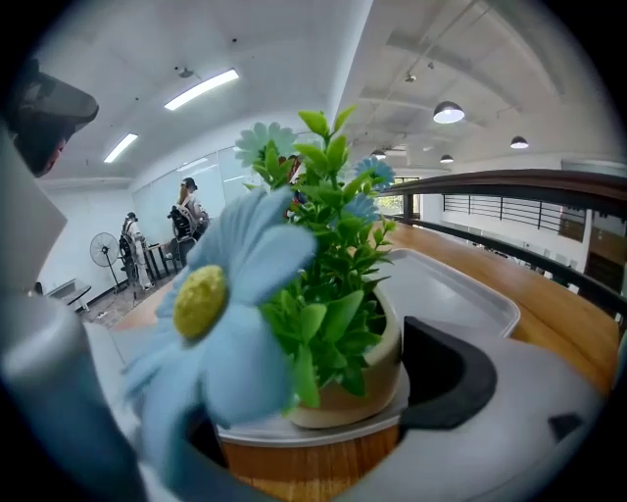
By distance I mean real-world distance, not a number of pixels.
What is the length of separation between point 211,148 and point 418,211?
832.6cm

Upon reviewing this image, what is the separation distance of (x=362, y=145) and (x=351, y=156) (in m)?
0.650

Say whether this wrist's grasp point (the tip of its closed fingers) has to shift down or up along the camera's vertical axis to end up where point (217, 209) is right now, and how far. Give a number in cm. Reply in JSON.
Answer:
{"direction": "up", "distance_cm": 89.6}

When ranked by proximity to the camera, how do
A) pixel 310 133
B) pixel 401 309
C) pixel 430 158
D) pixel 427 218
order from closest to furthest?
1. pixel 401 309
2. pixel 310 133
3. pixel 430 158
4. pixel 427 218

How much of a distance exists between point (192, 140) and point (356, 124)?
4571 millimetres

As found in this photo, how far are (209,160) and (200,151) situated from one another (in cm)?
35.8

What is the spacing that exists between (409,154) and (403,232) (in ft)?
19.432

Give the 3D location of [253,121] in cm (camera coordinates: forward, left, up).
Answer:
(237.6, 119.0, 258.4)

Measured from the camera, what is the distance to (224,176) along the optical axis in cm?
271.0

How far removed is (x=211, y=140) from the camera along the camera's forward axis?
2.452m

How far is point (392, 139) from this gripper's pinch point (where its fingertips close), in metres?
6.760

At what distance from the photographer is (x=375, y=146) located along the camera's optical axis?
4.828 metres

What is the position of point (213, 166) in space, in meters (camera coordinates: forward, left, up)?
(2.637, 2.131, 1.762)

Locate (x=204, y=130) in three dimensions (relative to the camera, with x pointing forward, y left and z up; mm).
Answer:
(2357, 2387, 2598)

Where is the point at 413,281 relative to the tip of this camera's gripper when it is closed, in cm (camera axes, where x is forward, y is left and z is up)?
(11.5, -18.2, -0.6)

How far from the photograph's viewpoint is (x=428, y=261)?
0.254m

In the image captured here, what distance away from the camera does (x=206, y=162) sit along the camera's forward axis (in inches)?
102.77

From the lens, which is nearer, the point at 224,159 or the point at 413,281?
the point at 413,281

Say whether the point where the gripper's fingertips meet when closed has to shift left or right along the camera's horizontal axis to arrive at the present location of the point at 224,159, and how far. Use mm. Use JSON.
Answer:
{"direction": "left", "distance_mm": 1818}

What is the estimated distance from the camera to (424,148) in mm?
4186

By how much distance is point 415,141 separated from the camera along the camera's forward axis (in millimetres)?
4127

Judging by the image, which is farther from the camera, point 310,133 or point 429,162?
point 429,162

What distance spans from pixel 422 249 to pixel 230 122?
386.7cm

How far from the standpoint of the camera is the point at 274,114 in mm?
2346

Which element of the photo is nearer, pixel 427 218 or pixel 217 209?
pixel 217 209

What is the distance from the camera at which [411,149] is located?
422.6 centimetres

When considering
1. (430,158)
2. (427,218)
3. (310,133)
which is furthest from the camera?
(427,218)
